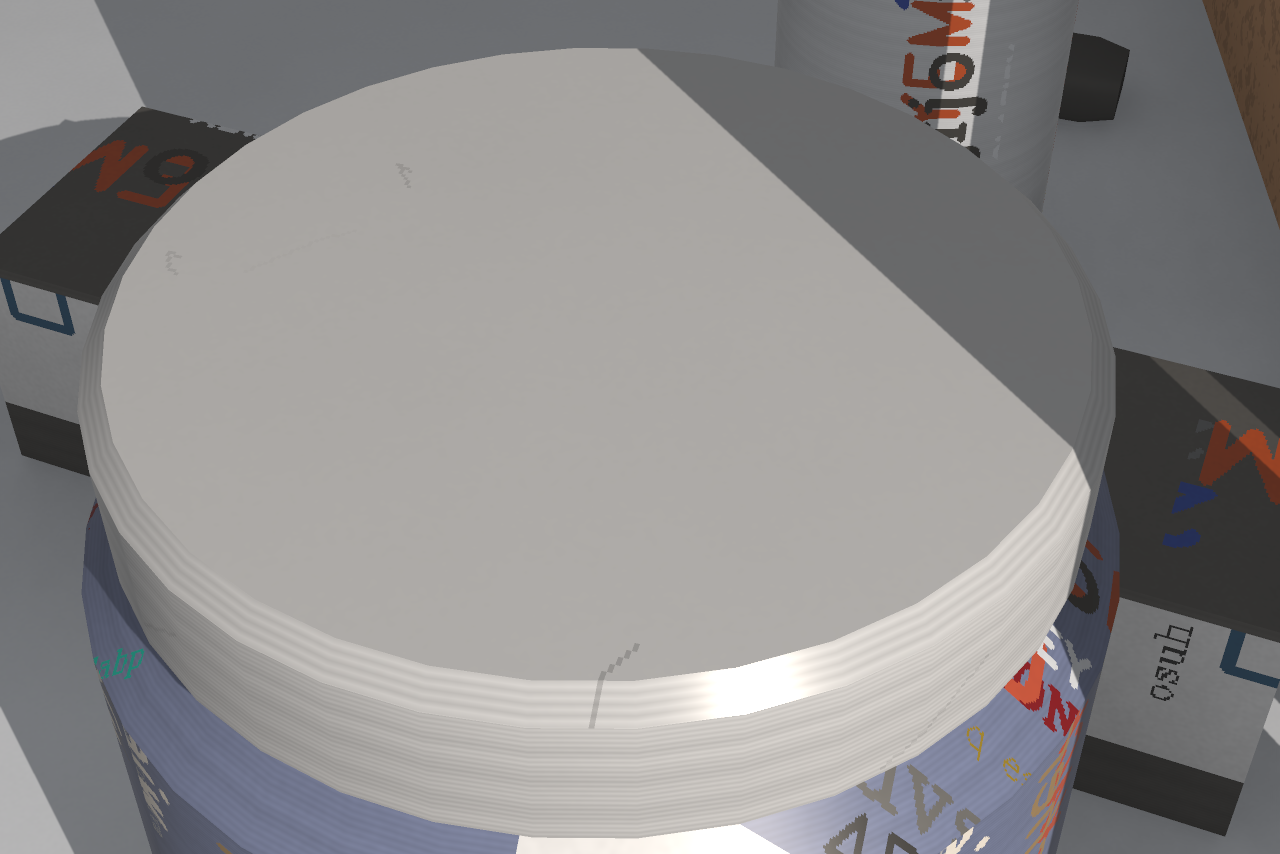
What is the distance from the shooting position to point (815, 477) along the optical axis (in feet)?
0.41

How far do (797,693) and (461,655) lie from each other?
0.02 metres

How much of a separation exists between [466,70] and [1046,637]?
0.225 ft

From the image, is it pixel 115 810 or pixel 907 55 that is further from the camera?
pixel 907 55

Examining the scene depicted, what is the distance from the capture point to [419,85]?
0.525ft

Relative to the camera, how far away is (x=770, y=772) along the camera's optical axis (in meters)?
0.12

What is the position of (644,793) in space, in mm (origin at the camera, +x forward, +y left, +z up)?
(116, 0, -23)

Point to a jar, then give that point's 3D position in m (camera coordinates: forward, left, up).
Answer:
(600, 478), at (0.125, 0.003, -0.003)

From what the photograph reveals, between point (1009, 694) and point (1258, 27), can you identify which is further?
point (1258, 27)

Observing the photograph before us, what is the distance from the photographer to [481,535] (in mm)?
121

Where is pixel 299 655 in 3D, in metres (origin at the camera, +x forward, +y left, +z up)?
(0.115, 0.021, -0.014)

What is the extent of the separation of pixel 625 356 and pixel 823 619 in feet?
0.09

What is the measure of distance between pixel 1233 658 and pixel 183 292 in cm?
13.3

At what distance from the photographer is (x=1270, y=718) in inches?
9.89

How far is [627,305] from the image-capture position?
0.14m

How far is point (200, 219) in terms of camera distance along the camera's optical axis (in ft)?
0.48

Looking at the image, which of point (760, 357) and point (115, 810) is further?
point (115, 810)

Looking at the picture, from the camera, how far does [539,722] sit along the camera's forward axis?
0.11 m
